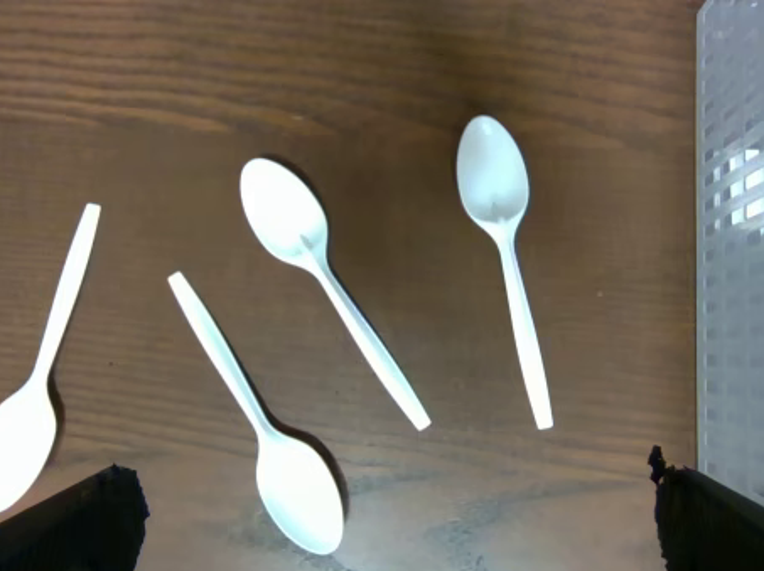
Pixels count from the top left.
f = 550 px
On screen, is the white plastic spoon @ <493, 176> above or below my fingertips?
Above.
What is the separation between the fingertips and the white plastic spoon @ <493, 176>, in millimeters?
231 millimeters.
